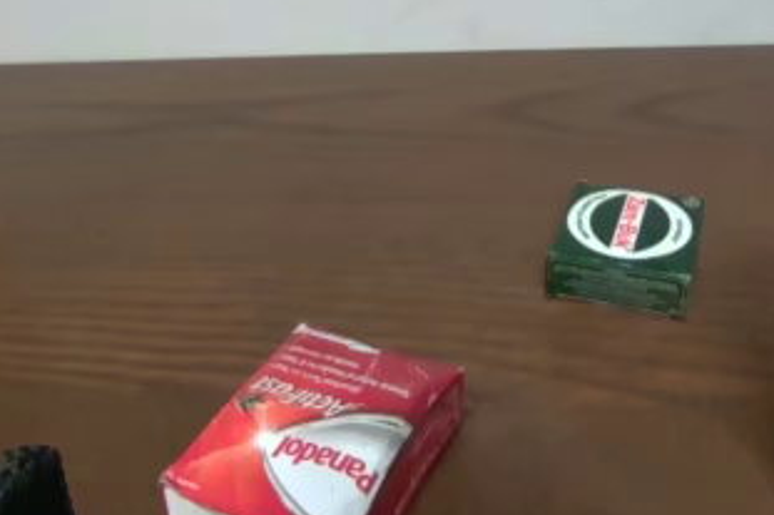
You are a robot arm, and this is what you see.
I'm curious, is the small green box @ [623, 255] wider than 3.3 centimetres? Yes
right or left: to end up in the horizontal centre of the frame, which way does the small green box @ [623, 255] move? Left
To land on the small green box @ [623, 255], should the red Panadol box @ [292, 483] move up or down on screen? Up
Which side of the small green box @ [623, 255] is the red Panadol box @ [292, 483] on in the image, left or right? Left
